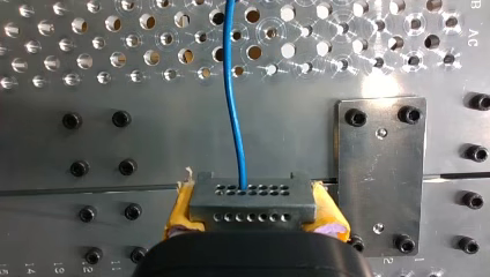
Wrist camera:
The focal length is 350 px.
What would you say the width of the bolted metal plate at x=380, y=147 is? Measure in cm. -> 4.9 centimeters
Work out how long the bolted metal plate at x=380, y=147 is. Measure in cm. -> 10.0 centimeters
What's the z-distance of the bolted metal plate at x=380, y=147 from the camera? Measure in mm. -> 207 millimeters
